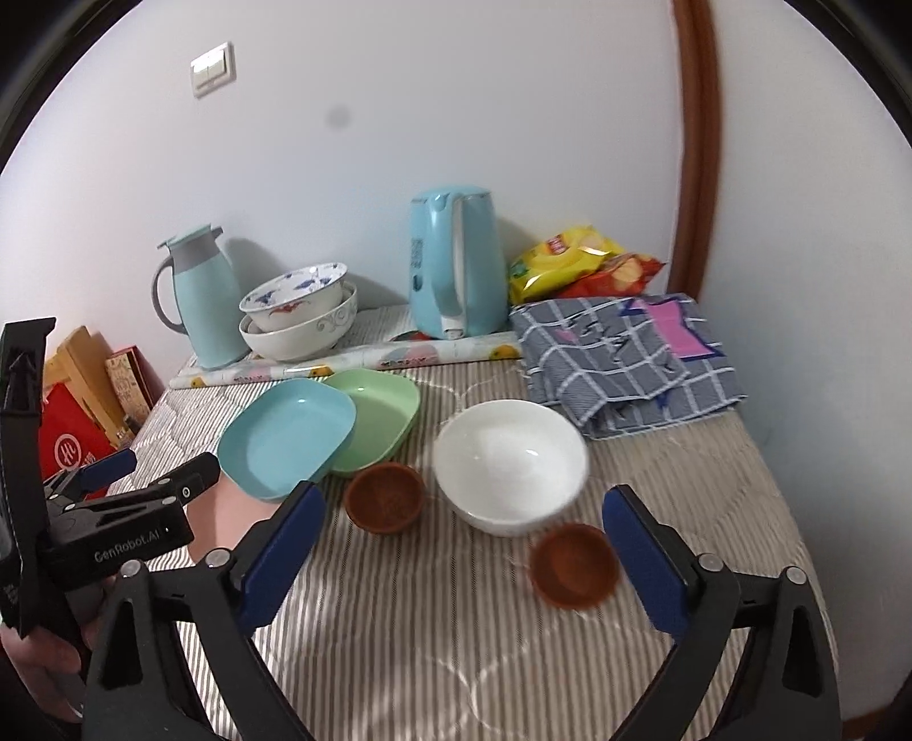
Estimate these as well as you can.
Shifting the pale blue jug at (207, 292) which way, right or left in the camera view, would widen the horizontal gap between it and the blue kettle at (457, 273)?
A: right
B: left
Answer: B: left
Were the wrist camera rolled upside down about its lens axis, would the pale blue jug show up to the right or left of the blue kettle?
A: right
B: left
Answer: A: right
